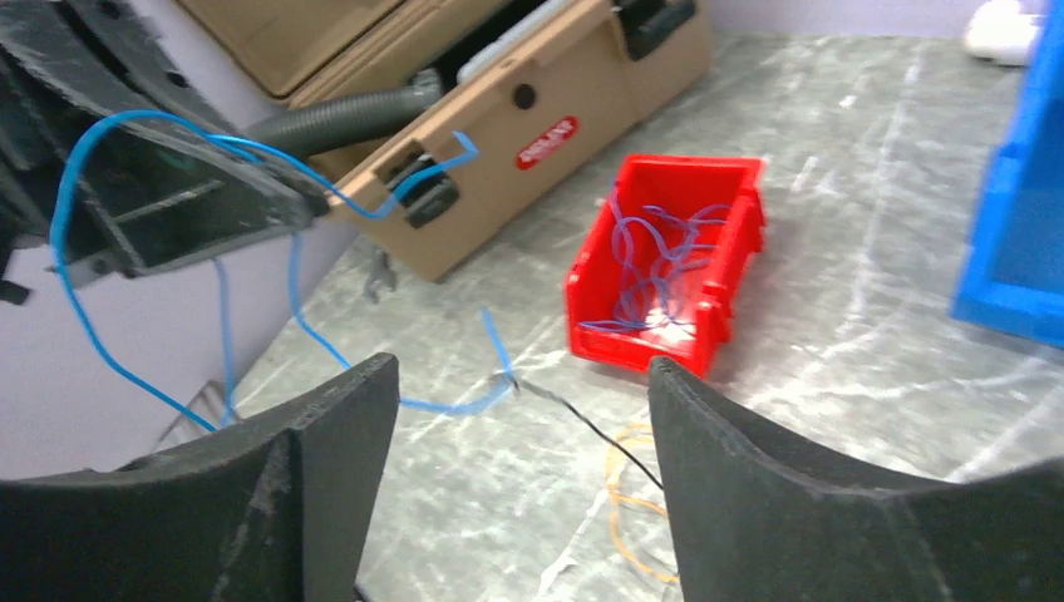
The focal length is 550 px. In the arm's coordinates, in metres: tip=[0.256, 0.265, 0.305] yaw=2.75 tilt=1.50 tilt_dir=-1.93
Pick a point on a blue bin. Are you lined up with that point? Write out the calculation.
Blue bin: pixel (1010, 295)
Where the gripper would land if lowered straight down: (728, 557)
Error right in the image: about 0.199 m
Error up in the image: about 0.117 m
Image right, in the arm's axes = (cos(yaw), sin(yaw)) = (cos(2.75), sin(2.75)) = (-0.924, 0.382)
Image up, in the arm's axes = (-sin(yaw), cos(yaw)) = (-0.382, -0.924)
Move = error right * image right + error up * image up = 0.199 * (-0.924, 0.382) + 0.117 * (-0.382, -0.924) = (-0.229, -0.032) m
Goal = tip + move = (0.256, 0.265) + (-0.229, -0.032) = (0.027, 0.233) m
Distance to move = sqrt((-0.229)^2 + (-0.032)^2) = 0.231 m
Lined up (within 0.02 m)? 0.231 >= 0.02, so no
